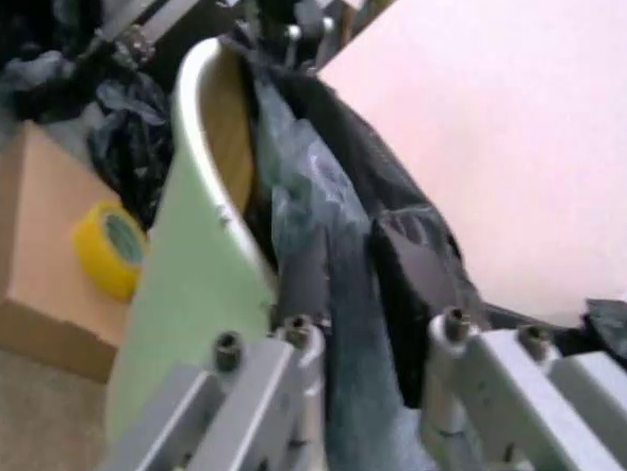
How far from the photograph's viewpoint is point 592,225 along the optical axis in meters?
0.436

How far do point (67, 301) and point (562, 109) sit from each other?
73.3 cm

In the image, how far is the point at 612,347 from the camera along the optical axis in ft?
1.129

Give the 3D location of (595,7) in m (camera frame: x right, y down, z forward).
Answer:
(0.443, -0.267, 0.541)

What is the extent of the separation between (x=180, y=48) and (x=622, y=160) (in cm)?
105.6

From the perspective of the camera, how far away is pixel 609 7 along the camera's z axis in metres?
0.530

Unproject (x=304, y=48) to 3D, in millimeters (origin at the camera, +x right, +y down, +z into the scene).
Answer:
(-7, -114, 284)

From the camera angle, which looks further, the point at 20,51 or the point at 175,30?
the point at 175,30

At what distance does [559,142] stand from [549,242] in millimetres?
123

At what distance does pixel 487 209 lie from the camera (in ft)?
1.629

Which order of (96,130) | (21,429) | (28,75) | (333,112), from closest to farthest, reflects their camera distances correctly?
(333,112) < (21,429) < (28,75) < (96,130)

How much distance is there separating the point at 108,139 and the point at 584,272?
94.9 centimetres

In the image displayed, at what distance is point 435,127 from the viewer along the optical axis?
583 mm

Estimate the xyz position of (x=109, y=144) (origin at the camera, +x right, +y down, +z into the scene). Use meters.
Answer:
(-0.490, -0.163, 0.823)

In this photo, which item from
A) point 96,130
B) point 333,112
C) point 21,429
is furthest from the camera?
point 96,130

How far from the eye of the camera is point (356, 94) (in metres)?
0.683

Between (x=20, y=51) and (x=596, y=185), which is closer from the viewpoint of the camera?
(x=596, y=185)

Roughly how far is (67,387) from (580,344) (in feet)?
2.117

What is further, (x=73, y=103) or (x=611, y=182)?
(x=73, y=103)

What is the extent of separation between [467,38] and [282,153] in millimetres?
595

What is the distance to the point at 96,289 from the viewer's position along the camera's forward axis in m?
0.522

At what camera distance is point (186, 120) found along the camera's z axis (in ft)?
0.566

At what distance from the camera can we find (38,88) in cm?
58.3
